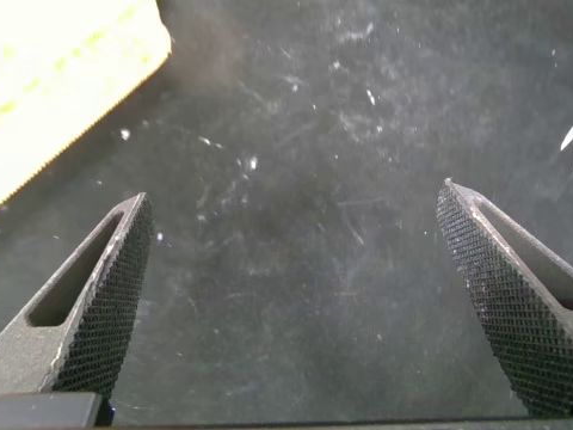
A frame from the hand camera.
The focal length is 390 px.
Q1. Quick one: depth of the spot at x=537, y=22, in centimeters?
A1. The camera is 32.6 centimeters from the spot at x=537, y=22.

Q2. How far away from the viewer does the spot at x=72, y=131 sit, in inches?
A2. Depth: 9.9 inches.

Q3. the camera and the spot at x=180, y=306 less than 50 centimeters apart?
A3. yes

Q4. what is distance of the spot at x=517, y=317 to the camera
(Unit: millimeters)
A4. The depth is 83 millimeters.

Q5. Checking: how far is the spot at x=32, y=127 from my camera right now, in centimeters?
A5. It's roughly 22.1 centimeters from the lens.

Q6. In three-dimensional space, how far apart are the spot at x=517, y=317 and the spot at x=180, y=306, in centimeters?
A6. Close to 18.9 centimeters.

